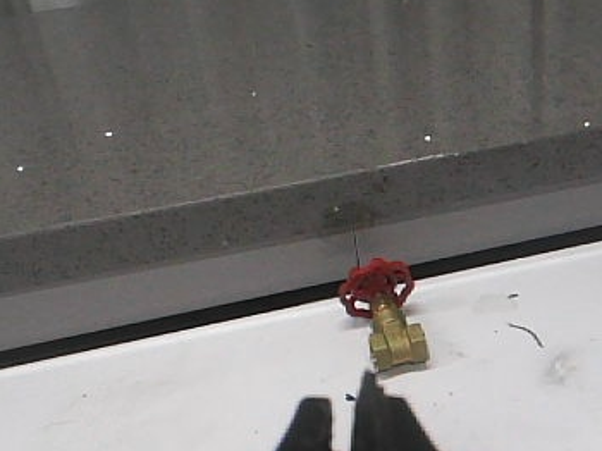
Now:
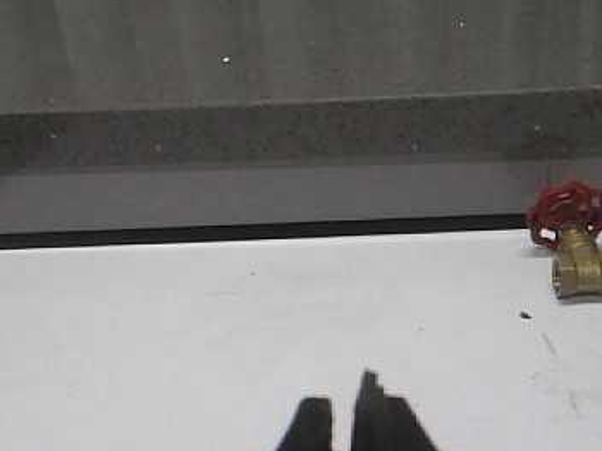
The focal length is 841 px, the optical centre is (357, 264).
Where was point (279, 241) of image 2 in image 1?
[107, 351]
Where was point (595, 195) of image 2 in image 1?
[397, 269]
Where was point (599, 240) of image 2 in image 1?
[406, 303]
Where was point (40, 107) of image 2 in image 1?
out of view
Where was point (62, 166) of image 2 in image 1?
out of view
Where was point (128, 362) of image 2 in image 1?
out of view
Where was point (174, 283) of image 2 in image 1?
[5, 420]
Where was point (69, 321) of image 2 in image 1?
out of view
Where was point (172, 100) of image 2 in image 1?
out of view
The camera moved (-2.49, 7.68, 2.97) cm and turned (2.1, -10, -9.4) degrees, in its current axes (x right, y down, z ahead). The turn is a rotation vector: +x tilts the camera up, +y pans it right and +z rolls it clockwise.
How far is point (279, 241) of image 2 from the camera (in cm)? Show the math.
In image 1: (107, 351)
Lens distortion: small
Without the rotation = (107, 351) rotated by (-2.1, 10, 9.4) degrees = (246, 350)
Disparity in y = 350 - 241 = 109 px
Pixels from centre = 350 - 264 = 86 px
Depth = (focal length * move down - pixels from centre * move ahead) / disparity = (841 * 7.68 - 86 * 2.97) / 109 = (6458.88 - 255.42) / 109 = 6203.46 / 109 = 56.9 cm
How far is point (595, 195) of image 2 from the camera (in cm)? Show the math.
In image 1: (397, 269)
Lens distortion: small
Without the rotation = (397, 269) rotated by (-2.1, 10, 9.4) degrees = (542, 319)
Disparity in y = 319 - 195 = 124 px
Pixels from centre = 319 - 264 = 55 px
Depth = (focal length * move down - pixels from centre * move ahead) / disparity = (841 * 7.68 - 55 * 2.97) / 124 = (6458.88 - 163.35) / 124 = 6295.53 / 124 = 50.8 cm
